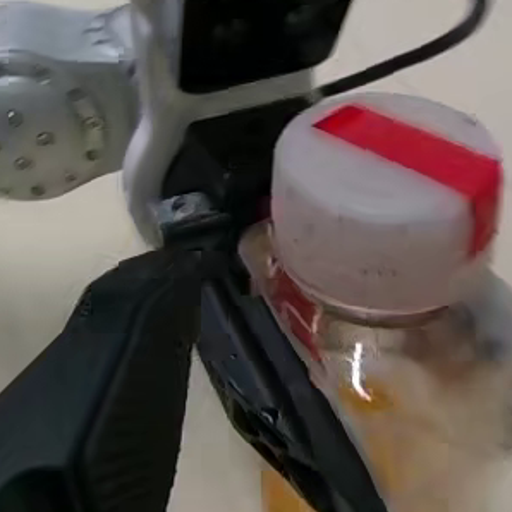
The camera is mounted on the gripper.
The white red-banded cap measures 3.9 centimeters across.
Measured from the camera, the red label strip at [447, 162] is 11.6 centimeters away.
The bottle sits 10.9 centimeters from the camera.
The vector from the white red-banded cap at [385, 177] to the red label strip at [447, 162] has a length of 1.2 centimeters.
